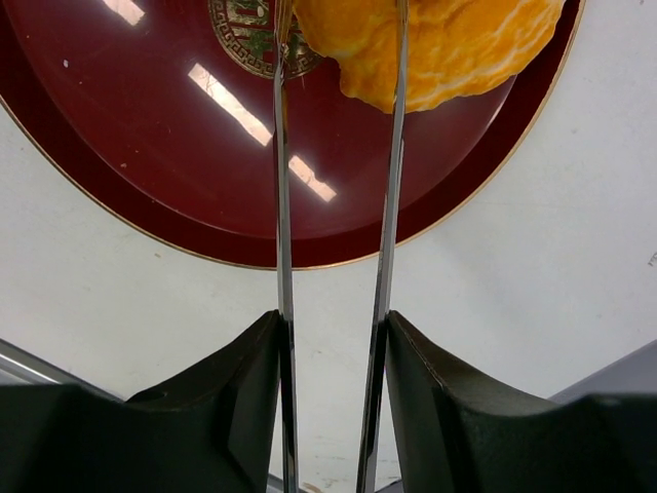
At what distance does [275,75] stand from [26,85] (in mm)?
133

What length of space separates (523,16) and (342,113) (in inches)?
4.06

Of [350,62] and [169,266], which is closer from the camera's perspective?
[350,62]

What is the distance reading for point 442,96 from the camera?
0.668 feet

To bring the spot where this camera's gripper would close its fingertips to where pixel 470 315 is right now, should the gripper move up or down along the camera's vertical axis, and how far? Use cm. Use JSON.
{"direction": "down", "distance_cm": 3.4}

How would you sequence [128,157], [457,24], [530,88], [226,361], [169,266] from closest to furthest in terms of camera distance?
[226,361] < [457,24] < [530,88] < [128,157] < [169,266]

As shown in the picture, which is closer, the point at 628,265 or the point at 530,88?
the point at 530,88

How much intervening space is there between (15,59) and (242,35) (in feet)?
0.39

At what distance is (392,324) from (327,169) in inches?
5.97

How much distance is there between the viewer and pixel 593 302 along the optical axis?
1.083 ft

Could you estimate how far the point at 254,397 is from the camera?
90 mm

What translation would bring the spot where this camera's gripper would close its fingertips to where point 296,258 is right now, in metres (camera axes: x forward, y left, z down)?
(0.124, 0.026, -0.014)

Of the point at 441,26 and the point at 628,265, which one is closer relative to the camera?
the point at 441,26

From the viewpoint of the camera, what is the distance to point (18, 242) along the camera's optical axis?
11.12 inches

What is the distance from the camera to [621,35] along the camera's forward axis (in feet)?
0.74

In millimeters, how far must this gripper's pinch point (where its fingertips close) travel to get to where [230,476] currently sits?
82

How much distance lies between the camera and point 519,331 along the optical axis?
0.34 metres

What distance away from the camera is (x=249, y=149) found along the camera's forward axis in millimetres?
248

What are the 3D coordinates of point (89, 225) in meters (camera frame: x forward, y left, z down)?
(0.277, 0.171, -0.019)

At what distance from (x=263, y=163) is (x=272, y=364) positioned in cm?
16.6

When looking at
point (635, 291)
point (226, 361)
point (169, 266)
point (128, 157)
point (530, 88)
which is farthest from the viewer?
point (635, 291)

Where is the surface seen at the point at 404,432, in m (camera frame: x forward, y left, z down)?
(0.105, -0.018, 0.047)

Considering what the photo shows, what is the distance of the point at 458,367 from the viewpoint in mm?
89

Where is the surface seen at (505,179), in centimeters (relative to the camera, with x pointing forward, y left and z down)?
(26.9, -11.3, -4.9)

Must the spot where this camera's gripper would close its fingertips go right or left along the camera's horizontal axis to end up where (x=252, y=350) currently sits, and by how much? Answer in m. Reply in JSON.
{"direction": "left", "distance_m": 0.019}

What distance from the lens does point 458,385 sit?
3.06 inches

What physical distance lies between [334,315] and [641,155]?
0.793ft
